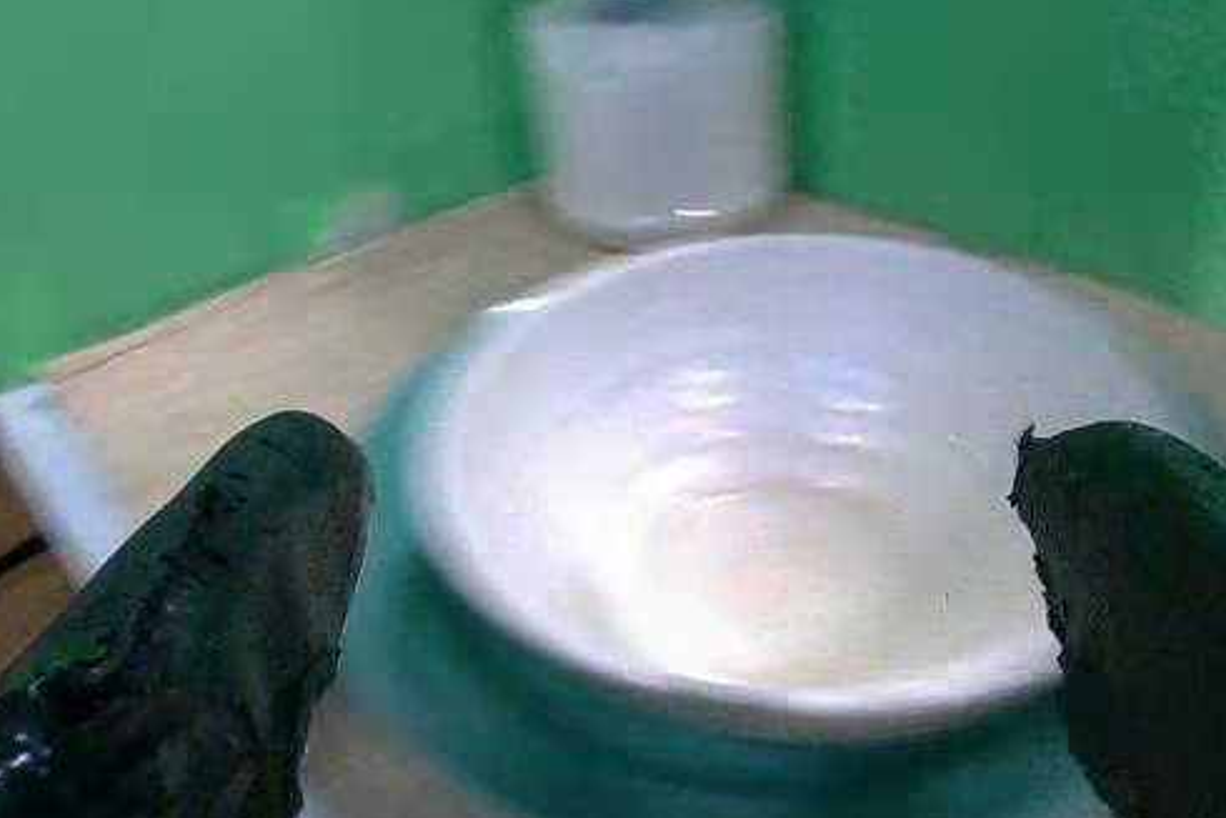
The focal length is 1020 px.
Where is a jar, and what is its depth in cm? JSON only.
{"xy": [654, 31], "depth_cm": 37.1}
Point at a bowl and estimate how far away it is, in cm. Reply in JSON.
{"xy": [714, 474], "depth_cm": 26.2}
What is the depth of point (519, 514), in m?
0.233
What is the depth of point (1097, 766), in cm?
8.6
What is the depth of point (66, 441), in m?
0.346
